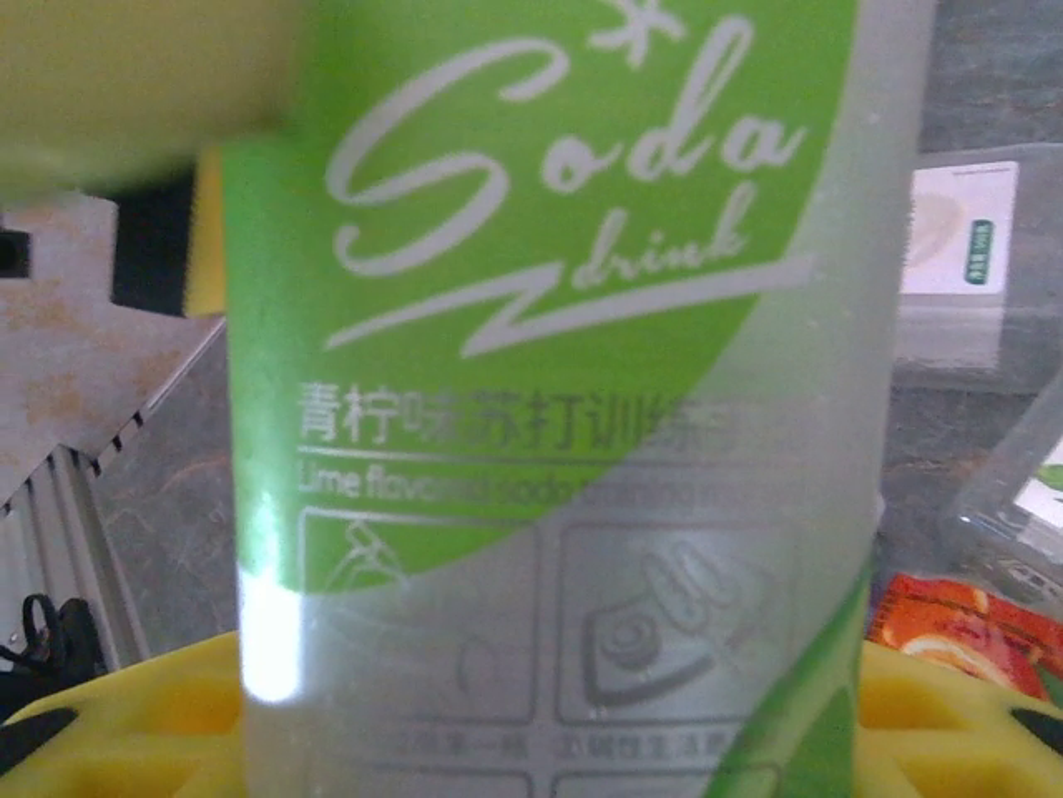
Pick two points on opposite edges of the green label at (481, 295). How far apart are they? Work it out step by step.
Actual size ~ 4.3 cm
Opposite edges: (231, 295), (758, 295)
Size in the image = 758 - 231 = 527 px
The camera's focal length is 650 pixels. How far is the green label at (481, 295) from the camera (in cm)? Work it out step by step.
Depth = focal length * actual size / size in the image = 650 * 4.3 / 527 = 5.3 cm
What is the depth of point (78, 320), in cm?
59.5
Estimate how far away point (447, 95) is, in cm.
4.7
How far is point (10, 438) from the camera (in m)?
0.605
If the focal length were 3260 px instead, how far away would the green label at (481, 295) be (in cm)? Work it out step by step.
Depth = focal length * actual size / size in the image = 3260 * 4.3 / 527 = 26.6 cm
